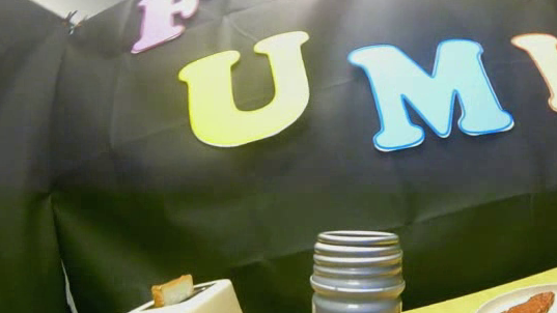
Find the real distance, not the image one, between the point at column 547, row 103 and the point at column 407, row 37. [m]
=> 0.388m
What distance separates the point at column 141, row 192 from the camera? [m]
=> 0.750m
Report the depth value at the point at column 309, row 232. [m]
=> 0.648m
Give the depth of the point at column 287, row 65 relative to the camera. [m]
=> 0.774m
